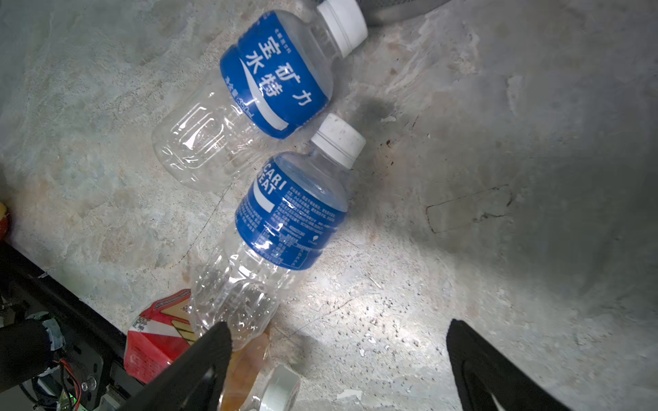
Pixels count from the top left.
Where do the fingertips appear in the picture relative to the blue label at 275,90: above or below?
below

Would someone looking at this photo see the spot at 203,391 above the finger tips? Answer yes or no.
no

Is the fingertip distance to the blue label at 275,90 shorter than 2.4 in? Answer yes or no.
no

